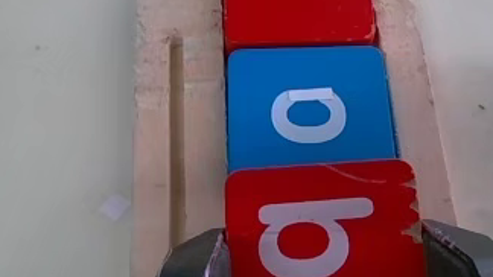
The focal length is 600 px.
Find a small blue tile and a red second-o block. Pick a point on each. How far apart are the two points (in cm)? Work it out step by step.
Small blue tile: at (302, 104), depth ≈ 11.5 cm
Red second-o block: at (326, 244), depth ≈ 9.5 cm
Offset across the image ≈ 2.6 cm
Depth offset = 11.5 − 9.5 = 2.0 cm
Total distance = √(offset across the image² + depth offset²) = √(2.6² + 2.0²) = 3.3 cm
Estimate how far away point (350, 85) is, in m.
0.115
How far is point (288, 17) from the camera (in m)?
0.122
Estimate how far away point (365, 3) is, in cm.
12.3
